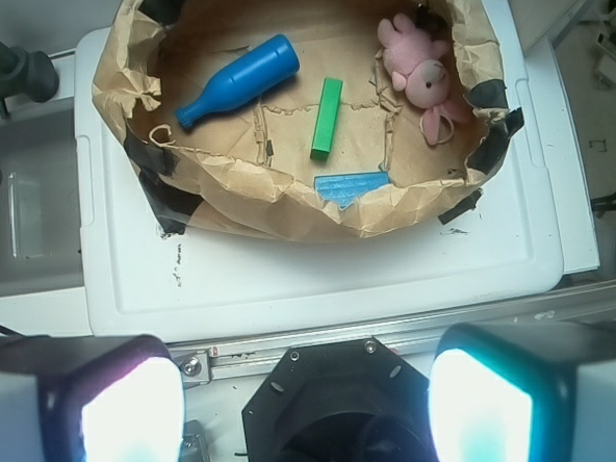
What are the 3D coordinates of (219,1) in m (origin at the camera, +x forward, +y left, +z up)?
(0.294, 0.079, 0.205)

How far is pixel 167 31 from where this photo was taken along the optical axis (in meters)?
0.248

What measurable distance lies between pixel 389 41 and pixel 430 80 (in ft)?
0.159

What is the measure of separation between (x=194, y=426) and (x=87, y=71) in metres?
0.354

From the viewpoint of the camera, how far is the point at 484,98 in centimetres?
20.8

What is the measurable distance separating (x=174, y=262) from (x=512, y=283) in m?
0.302

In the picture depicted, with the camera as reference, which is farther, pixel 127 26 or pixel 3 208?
pixel 3 208

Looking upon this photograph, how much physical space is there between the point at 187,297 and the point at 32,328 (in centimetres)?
16.0

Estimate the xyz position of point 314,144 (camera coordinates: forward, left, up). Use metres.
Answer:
(0.292, -0.006, 0.074)

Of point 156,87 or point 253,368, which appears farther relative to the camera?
point 253,368

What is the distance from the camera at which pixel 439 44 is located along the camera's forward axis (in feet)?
0.907

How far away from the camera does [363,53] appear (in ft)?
1.049

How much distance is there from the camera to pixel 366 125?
31.4 cm

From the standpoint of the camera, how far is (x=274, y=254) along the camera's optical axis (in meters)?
0.305

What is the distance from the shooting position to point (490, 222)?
0.306 meters

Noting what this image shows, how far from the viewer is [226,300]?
302 mm

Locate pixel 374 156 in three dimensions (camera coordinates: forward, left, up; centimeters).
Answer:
(31.1, -6.0, 6.7)

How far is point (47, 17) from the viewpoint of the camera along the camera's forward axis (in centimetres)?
30.2

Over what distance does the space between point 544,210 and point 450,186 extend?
0.163 meters

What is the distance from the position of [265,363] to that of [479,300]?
194 millimetres

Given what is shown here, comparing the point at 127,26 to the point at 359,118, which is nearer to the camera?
the point at 127,26
